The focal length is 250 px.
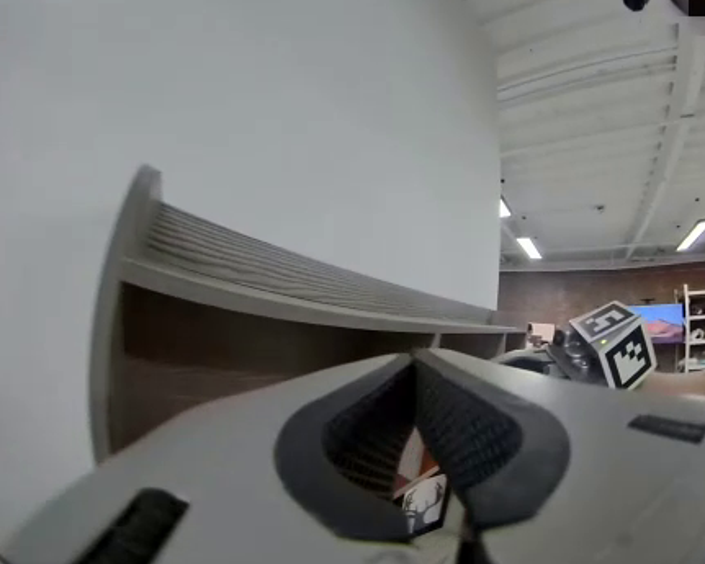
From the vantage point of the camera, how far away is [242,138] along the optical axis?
263mm

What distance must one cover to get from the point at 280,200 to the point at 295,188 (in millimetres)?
28

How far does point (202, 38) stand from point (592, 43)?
6.133 feet

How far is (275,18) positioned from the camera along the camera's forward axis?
243mm

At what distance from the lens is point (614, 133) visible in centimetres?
103.5

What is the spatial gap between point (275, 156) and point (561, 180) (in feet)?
9.292

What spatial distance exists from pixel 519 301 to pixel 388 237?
15.820 feet

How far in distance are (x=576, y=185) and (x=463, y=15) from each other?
218.5 cm

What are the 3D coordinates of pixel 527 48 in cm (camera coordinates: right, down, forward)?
(99.0, -134.8, 80.1)

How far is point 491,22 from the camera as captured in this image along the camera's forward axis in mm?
743

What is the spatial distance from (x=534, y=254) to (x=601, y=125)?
254.3cm

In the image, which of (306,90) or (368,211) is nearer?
(306,90)

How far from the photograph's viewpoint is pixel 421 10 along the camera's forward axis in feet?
1.539

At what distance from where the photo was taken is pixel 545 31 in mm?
653

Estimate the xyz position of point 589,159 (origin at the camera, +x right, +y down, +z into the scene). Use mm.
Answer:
(2109, -1024, 1402)

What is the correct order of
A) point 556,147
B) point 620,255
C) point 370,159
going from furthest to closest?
point 620,255, point 556,147, point 370,159

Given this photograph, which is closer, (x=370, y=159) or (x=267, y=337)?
(x=267, y=337)

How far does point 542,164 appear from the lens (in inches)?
67.51

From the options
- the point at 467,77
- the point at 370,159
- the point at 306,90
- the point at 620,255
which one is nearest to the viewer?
the point at 306,90

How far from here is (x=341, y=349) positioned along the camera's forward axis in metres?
0.368

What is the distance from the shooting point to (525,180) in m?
2.030

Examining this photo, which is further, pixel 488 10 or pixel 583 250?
pixel 583 250

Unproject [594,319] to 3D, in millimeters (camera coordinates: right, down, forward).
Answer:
(258, 55, 196)
